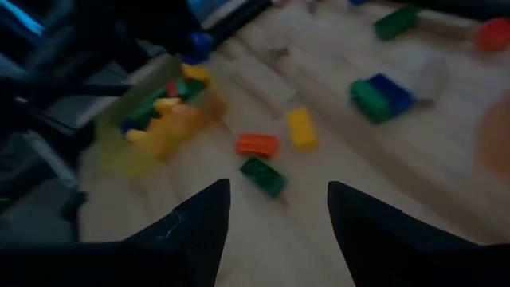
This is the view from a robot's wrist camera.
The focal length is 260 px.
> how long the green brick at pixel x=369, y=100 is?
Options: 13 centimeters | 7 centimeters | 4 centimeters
7 centimeters
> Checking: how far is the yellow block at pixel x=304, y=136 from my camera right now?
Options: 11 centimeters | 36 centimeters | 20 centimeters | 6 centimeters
36 centimeters
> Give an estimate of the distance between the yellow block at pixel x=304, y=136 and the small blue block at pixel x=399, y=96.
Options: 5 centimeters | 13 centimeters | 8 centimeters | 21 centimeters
13 centimeters
